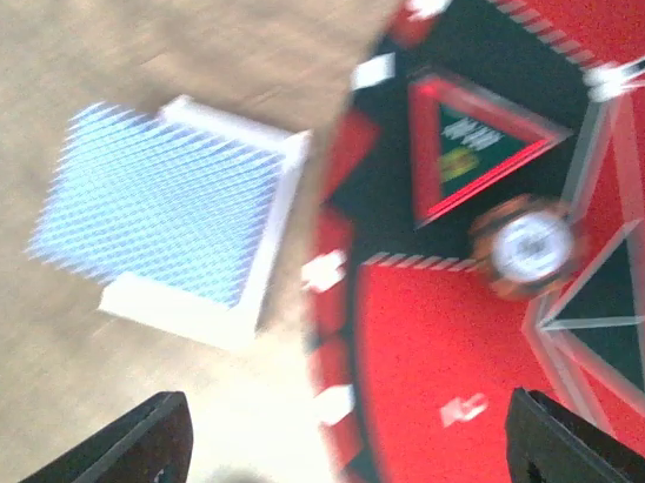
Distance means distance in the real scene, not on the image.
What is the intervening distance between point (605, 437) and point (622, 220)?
0.514ft

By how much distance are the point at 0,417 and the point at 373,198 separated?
210mm

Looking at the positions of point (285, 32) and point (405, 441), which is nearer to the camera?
point (405, 441)

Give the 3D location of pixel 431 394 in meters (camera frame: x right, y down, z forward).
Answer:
(0.048, 0.067, 0.198)

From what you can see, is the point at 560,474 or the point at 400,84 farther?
the point at 400,84

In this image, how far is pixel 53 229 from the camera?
0.614ft

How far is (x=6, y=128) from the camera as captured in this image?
0.778 ft

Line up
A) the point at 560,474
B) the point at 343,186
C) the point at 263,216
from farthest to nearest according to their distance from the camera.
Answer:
the point at 343,186 > the point at 263,216 > the point at 560,474

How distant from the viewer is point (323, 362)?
205mm

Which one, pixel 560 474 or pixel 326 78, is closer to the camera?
pixel 560 474

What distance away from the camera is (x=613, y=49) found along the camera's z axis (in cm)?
19.8

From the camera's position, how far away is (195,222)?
18.1 cm

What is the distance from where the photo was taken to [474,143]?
20.1 centimetres

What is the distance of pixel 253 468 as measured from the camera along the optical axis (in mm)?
208

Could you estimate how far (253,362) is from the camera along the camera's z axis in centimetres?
21.2

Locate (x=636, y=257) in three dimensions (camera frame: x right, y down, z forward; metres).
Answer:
(0.135, 0.007, 0.190)

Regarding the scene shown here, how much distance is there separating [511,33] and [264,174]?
0.427 ft

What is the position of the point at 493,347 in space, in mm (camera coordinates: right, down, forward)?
(75, 46, 196)

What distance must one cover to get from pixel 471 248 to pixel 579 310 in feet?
0.175

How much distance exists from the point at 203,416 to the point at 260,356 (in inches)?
1.55

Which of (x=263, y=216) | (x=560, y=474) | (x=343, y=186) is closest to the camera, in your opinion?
(x=560, y=474)

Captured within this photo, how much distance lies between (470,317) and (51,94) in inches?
9.07

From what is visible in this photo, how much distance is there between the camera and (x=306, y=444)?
206 mm
